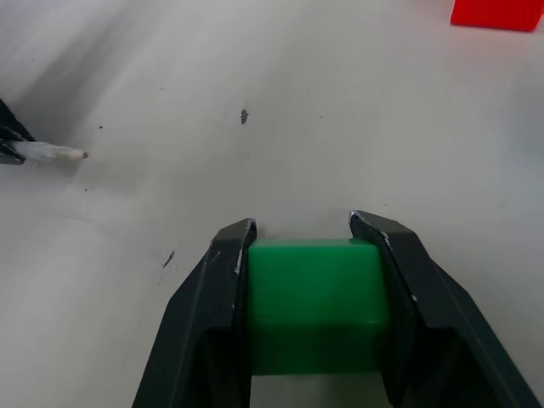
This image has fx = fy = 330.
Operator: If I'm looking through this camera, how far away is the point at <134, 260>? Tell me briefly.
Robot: I'd estimate 11.5 cm.
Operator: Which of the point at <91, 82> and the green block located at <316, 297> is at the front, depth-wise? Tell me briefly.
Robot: Pretty sure it's the green block located at <316, 297>.
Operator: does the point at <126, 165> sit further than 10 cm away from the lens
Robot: Yep
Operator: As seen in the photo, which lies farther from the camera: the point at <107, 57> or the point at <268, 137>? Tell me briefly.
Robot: Farther: the point at <107, 57>
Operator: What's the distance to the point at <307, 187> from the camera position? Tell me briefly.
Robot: 11.4 cm or so.
